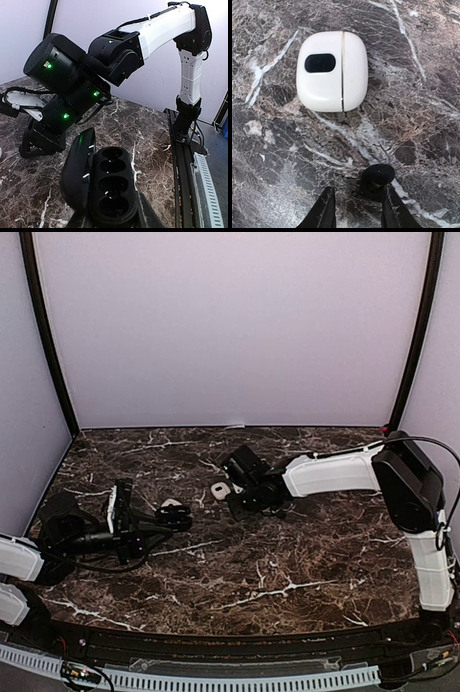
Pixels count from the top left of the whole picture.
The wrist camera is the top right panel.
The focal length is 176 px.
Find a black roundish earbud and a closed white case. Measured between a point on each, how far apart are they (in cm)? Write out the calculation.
Black roundish earbud: at (377, 176), depth ≈ 11.2 cm
Closed white case: at (332, 71), depth ≈ 9.8 cm
Gap across the image ≈ 7.2 cm
Depth gap = 11.2 - 9.8 = 1.4 cm
Total distance = √(gap across the image² + depth gap²) = √(7.2² + 1.4²) = 7.3 cm
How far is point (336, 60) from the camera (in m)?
0.099
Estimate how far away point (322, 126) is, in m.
0.116
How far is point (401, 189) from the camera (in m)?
0.111
